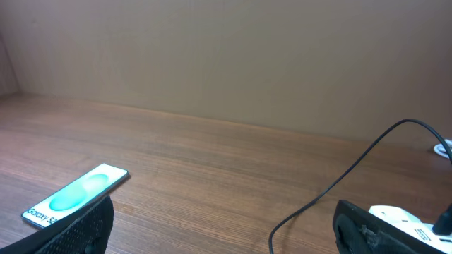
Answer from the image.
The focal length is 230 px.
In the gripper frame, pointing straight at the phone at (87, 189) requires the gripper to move down.
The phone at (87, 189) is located 0.357 m from the end effector's fingertips.
